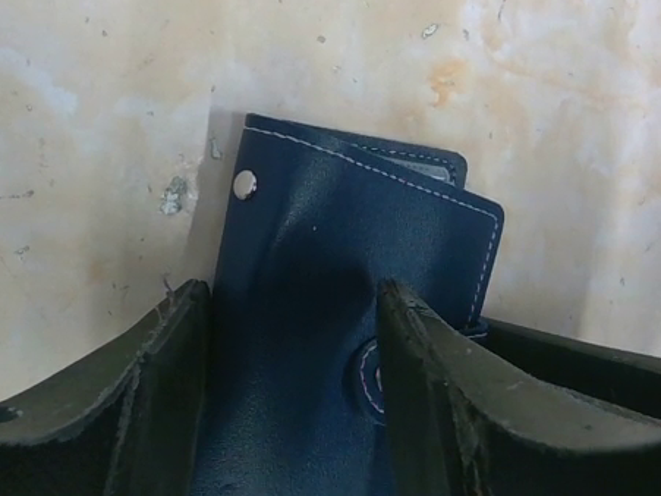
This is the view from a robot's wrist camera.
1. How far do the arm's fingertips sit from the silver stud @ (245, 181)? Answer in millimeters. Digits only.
29
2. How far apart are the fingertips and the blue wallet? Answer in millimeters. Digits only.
24
